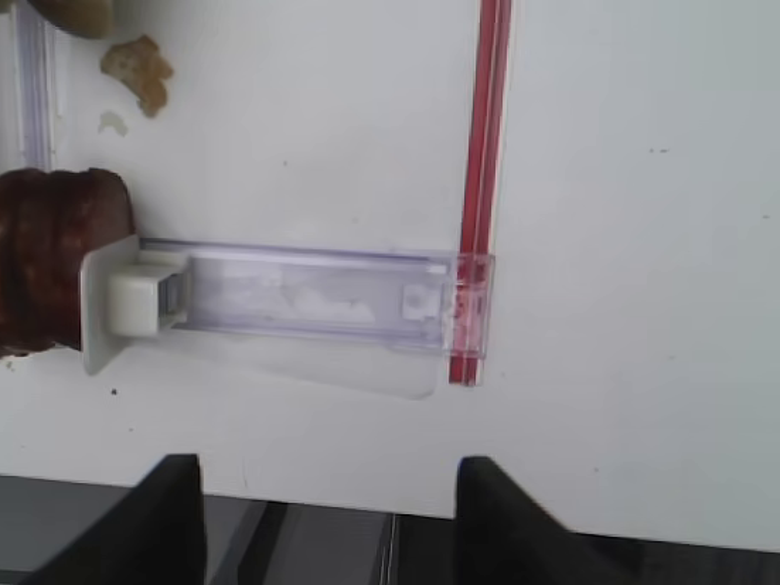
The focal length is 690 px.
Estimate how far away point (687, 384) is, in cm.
25.4
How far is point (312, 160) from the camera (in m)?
0.249
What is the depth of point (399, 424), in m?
0.269
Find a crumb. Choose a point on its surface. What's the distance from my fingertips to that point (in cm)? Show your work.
Where the fingertips would meet: at (329, 510), depth ~ 11.9 cm
Crumb: at (136, 64), depth ~ 24.7 cm
Forward = object depth - fingertip depth = 24.7 - 11.9 = 12.8 cm
Right of the fingertips ~ -6.9 cm
Down from the fingertips ~ -12.3 cm
Total distance = sqrt(forward**2 + right**2 + down**2) = sqrt(12.8**2 + (-6.9)**2 + (-12.3)**2) = 19.0 cm
